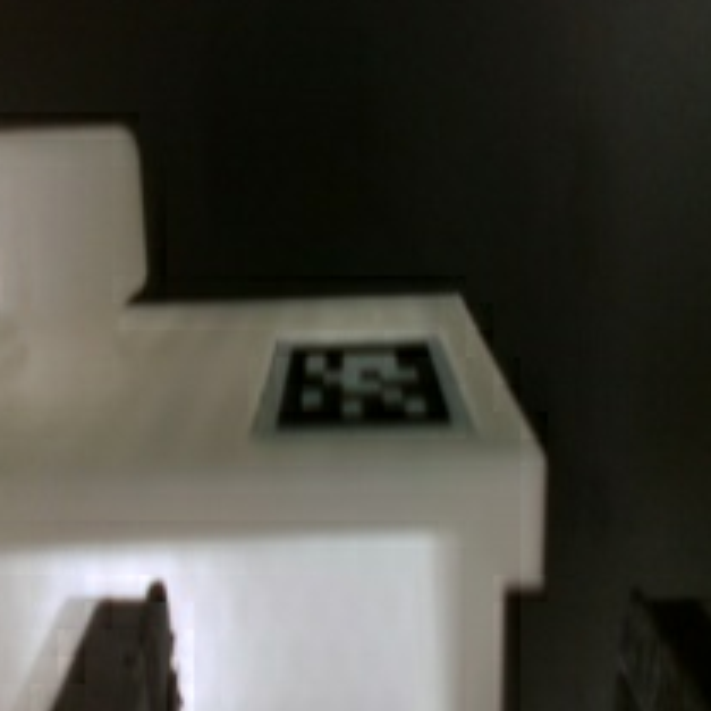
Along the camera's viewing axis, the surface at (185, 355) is 7.6 cm out.
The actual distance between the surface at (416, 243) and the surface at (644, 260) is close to 4.0 cm.
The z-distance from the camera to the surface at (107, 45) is 8.7 cm.
